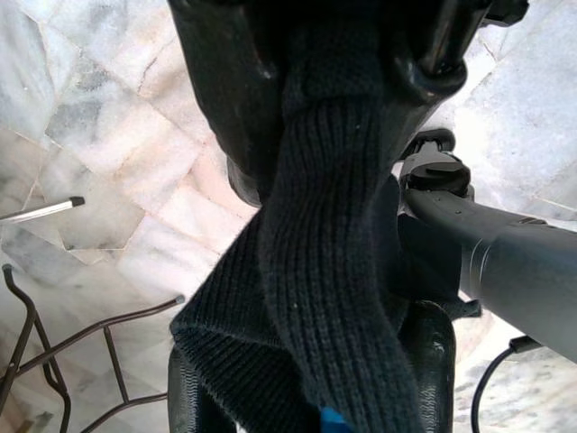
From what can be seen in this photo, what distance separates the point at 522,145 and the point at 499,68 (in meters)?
0.163

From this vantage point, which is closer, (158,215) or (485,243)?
(485,243)

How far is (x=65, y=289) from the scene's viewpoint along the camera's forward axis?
110.8 centimetres

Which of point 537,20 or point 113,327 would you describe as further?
point 113,327

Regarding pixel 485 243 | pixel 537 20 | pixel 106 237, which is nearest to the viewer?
pixel 485 243

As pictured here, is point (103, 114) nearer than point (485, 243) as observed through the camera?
No

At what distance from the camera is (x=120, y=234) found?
98.1 cm

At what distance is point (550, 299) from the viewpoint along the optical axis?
22.2 centimetres

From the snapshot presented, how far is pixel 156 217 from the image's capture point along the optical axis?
36.99 inches

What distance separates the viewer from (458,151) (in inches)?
29.03

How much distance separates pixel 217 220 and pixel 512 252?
2.442 ft

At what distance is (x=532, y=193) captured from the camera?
2.478 ft

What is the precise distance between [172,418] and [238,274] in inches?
2.23

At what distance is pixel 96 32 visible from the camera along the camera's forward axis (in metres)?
0.759

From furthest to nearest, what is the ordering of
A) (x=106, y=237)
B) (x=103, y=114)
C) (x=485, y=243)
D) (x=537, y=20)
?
(x=106, y=237)
(x=103, y=114)
(x=537, y=20)
(x=485, y=243)

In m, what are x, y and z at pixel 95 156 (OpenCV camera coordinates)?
(-0.479, -0.162, 0.886)

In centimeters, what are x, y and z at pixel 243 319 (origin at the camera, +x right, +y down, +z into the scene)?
(-0.8, 1.9, 6.8)

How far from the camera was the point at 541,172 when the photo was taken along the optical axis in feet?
2.411

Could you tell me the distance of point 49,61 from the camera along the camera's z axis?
0.803 metres

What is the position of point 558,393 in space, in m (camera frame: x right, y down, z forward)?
(0.773, 0.491, 1.015)

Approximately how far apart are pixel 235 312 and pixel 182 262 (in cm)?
97.6

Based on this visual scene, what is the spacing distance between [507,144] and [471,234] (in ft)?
1.773

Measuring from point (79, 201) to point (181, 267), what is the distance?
0.316 m
